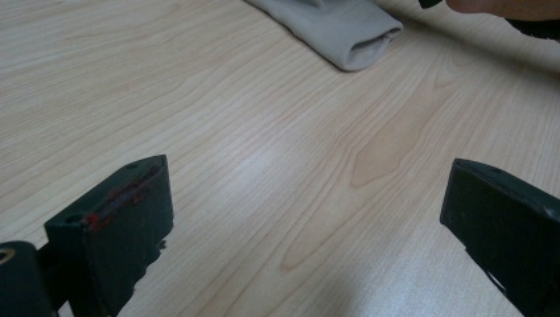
### So how far away from us is point [284, 164] in this picture? Round it.
Around 6 in.

### Give the depth of point [358, 258] relative to the camera. Round it.
I'd say 5 in.

### Compared with point [334, 148], is point [445, 291] farther from the camera? Write 1 for yes and 0 for no.
0

### what is distance between point [445, 291] and point [190, 168]
Round it.
Roughly 5 in in a straight line.

